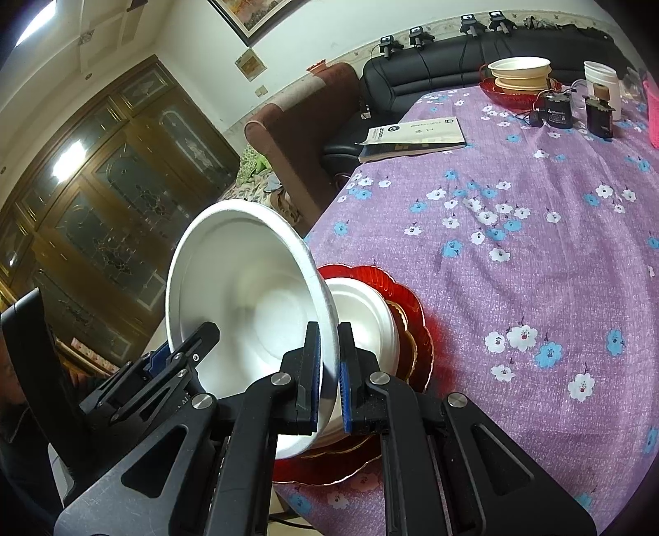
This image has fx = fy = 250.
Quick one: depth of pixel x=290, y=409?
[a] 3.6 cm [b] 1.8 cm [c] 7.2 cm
c
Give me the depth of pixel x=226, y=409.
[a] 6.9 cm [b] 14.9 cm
a
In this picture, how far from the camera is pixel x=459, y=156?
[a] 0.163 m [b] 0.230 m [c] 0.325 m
c
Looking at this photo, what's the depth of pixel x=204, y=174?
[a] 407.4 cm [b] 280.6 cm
b
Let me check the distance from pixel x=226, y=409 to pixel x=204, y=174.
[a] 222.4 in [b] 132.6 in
b
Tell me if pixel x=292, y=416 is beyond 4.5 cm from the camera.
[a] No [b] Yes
b
